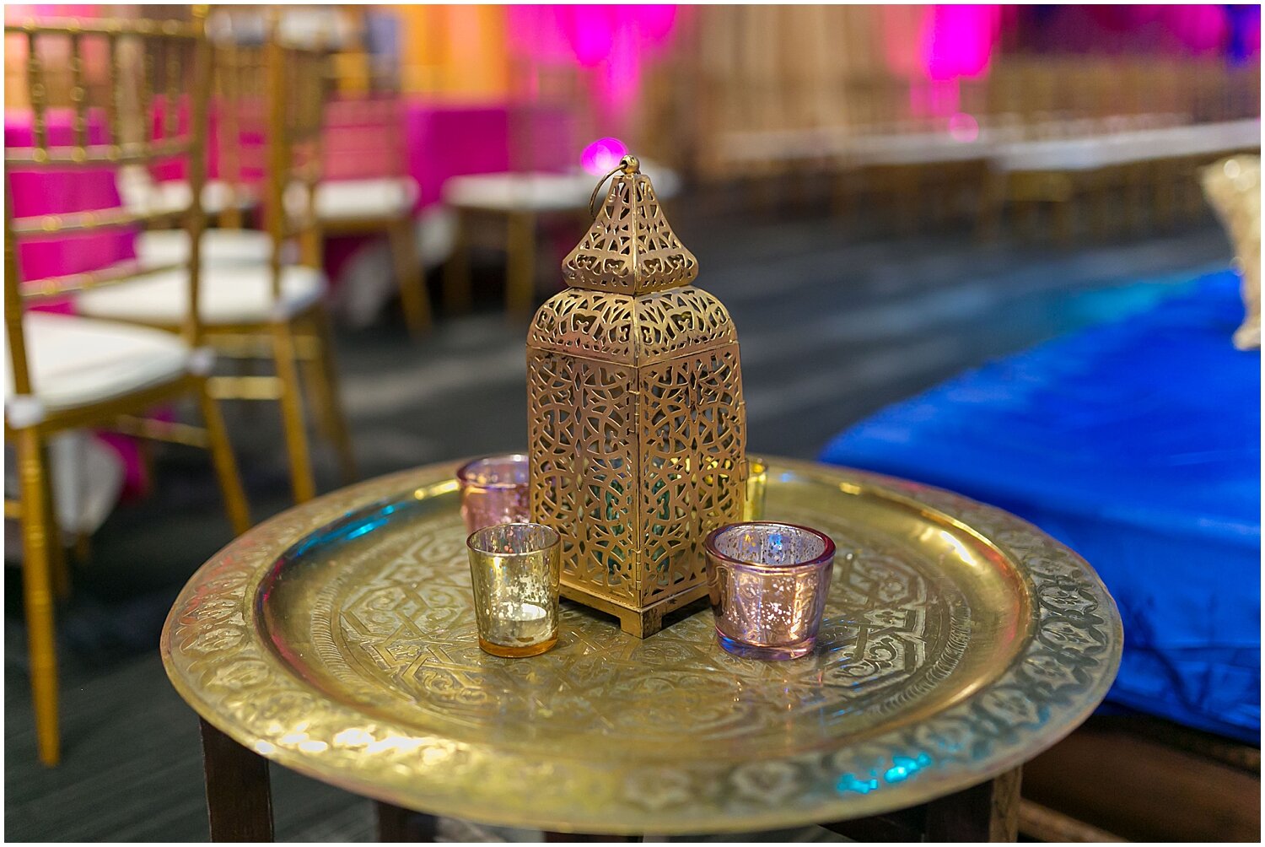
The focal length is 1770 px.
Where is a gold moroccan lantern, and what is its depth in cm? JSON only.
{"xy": [634, 414], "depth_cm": 111.4}
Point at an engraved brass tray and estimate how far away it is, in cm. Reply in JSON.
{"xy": [663, 703], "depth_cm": 105.7}
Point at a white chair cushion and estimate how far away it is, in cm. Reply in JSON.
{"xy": [212, 293], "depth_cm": 238.5}
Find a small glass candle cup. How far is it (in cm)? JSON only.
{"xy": [768, 586], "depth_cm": 108.2}
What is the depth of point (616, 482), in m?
1.14
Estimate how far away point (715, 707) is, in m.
1.05
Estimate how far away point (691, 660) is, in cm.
111.1
